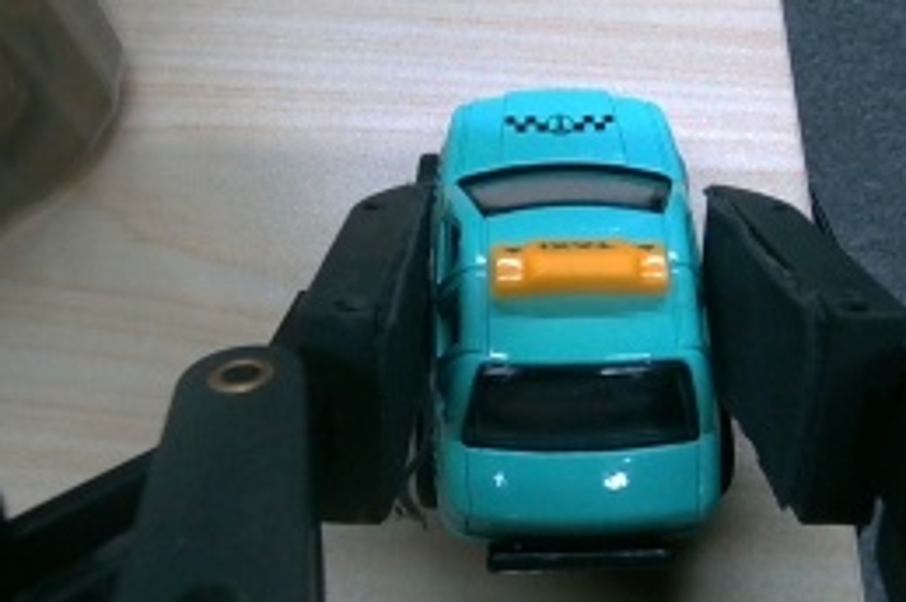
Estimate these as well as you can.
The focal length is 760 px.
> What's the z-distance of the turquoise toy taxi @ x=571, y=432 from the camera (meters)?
0.081
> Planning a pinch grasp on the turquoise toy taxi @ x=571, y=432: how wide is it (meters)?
0.030
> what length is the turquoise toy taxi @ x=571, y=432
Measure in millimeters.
56
